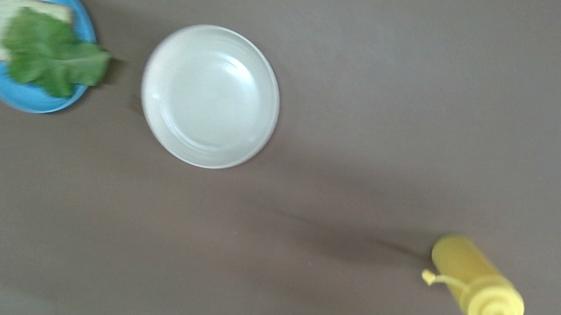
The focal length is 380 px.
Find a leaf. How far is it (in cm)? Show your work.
Position in the image: (50, 59)
Opposite edges: (3, 36), (102, 76)
Size in the image = √((102 - 3)² + (76 - 36)²) = 107 px
Real size ≈ 15.8 cm
Depth = focal length · real size / size in the image = 380 · 15.8 / 107 = 56.1 cm
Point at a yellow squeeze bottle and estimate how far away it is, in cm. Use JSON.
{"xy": [490, 302], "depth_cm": 41.6}
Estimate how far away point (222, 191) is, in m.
0.596
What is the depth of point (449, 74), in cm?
51.0
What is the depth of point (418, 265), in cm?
59.3
